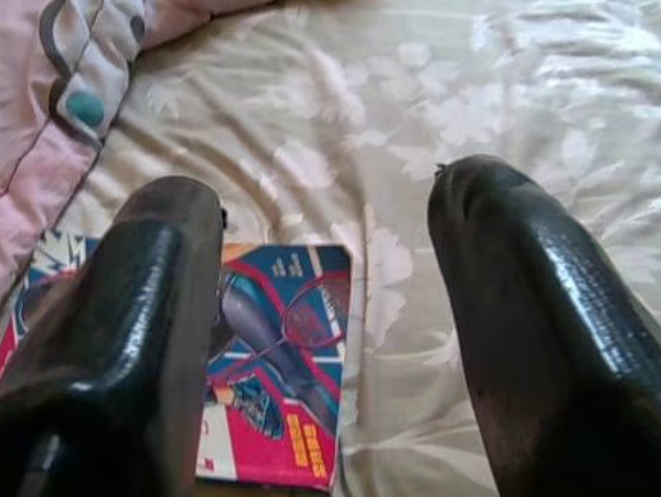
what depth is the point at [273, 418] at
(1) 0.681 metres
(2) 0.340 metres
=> 2
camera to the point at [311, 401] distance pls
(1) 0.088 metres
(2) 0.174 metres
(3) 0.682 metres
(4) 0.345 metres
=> 4
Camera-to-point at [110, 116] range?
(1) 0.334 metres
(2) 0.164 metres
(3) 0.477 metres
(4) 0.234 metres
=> 3
